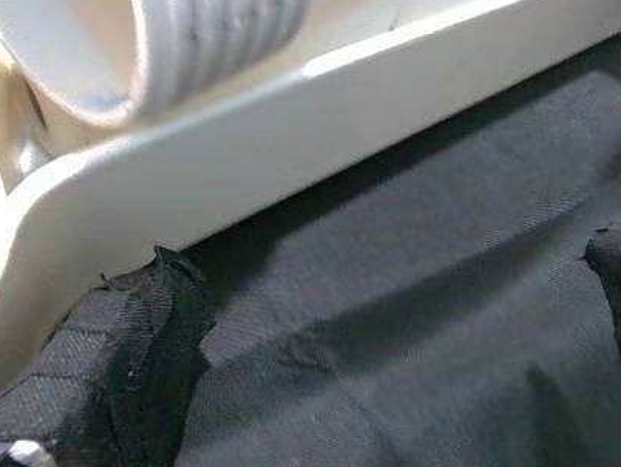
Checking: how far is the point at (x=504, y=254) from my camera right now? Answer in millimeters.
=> Roughly 140 mm.
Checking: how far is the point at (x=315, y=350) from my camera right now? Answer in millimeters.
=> Roughly 117 mm.
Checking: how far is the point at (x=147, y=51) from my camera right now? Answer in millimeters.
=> Roughly 83 mm.
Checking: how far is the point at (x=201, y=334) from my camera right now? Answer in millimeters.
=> Roughly 94 mm.
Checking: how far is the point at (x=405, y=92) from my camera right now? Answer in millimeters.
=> Roughly 125 mm.
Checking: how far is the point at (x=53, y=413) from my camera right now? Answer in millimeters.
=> Roughly 64 mm.
